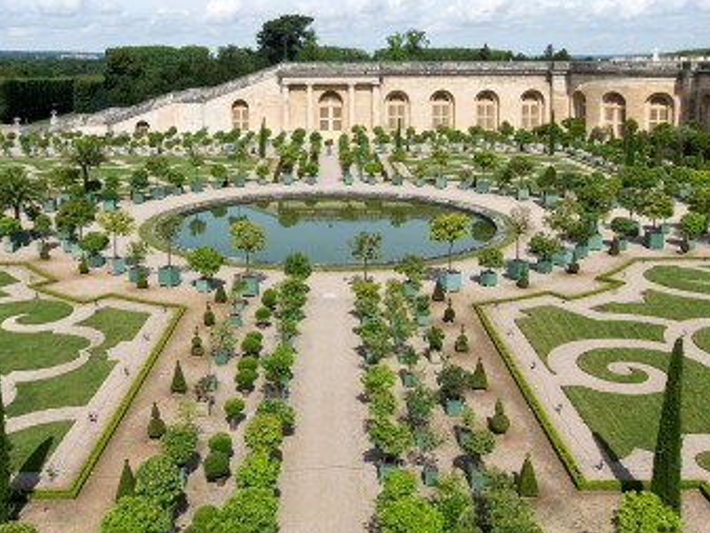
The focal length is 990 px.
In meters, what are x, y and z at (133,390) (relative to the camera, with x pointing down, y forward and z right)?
(3.87, 31.25, -6.99)

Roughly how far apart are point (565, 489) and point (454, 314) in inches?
570

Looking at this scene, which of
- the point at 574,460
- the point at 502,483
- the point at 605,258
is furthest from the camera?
the point at 605,258

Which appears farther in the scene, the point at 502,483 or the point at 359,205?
the point at 359,205

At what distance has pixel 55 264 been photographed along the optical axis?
47.8 meters

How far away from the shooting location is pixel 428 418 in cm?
2846

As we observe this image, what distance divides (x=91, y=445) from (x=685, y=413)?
1736cm

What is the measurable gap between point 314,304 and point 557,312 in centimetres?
984

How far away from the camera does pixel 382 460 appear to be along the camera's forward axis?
26771 mm

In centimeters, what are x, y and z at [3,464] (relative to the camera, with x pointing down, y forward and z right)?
(444, 2246, -796)

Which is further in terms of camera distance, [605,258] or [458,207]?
[458,207]

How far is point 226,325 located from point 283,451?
29.8ft

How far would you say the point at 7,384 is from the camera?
105 ft

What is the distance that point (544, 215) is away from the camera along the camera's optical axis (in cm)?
5841

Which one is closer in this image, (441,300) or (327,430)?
(327,430)

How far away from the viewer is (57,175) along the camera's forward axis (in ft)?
232

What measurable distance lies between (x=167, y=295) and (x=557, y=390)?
1800 cm

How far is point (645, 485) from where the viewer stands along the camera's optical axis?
25.5 m

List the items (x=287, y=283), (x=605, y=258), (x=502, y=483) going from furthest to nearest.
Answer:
1. (x=605, y=258)
2. (x=287, y=283)
3. (x=502, y=483)

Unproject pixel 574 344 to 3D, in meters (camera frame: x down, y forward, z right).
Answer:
(2.79, 36.74, 7.96)

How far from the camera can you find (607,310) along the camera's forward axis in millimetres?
41030

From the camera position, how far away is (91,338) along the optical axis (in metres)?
37.0

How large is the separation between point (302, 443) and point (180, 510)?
4.77 meters
